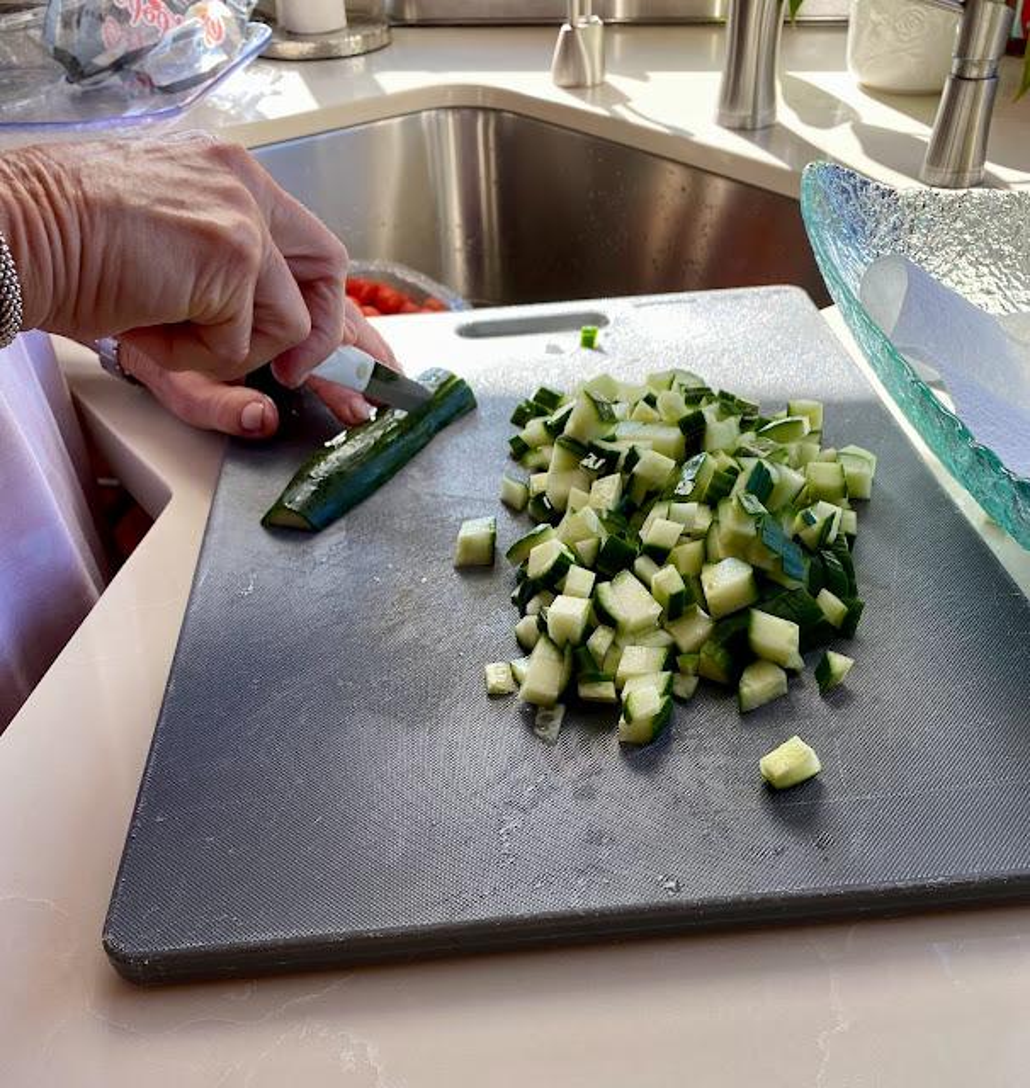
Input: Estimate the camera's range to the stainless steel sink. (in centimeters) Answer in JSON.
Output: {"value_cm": 135}
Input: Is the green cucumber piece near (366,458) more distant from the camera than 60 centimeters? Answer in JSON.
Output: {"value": true}
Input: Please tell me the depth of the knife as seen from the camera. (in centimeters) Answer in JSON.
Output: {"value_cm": 90}
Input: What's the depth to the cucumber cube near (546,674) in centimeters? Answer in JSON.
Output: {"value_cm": 74}
